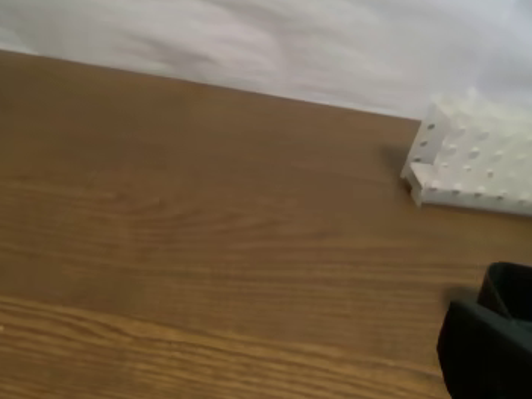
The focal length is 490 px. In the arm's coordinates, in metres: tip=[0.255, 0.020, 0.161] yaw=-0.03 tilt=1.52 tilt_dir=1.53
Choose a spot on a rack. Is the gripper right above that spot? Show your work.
Rack: pixel (519, 158)
Spot straight below the gripper: below the picture
Offset right in the picture: about 0.299 m
Offset up in the picture: about 0.320 m
Picture right, in the arm's axes = (cos(yaw), sin(yaw)) = (cos(-0.03), sin(-0.03)) = (1.000, -0.030)
Picture up, in the arm's axes = (-sin(yaw), cos(yaw)) = (0.030, 1.000)
Move = offset right * picture right + offset up * picture up = 0.299 * (1.000, -0.030) + 0.320 * (0.030, 1.000) = (0.309, 0.311) m
New position = tip + move = (0.255, 0.020) + (0.309, 0.311) = (0.564, 0.331) m
Distance to move = sqrt(0.309^2 + 0.311^2) = 0.438 m
Lined up (within 0.02 m)? 0.438 >= 0.02, so no
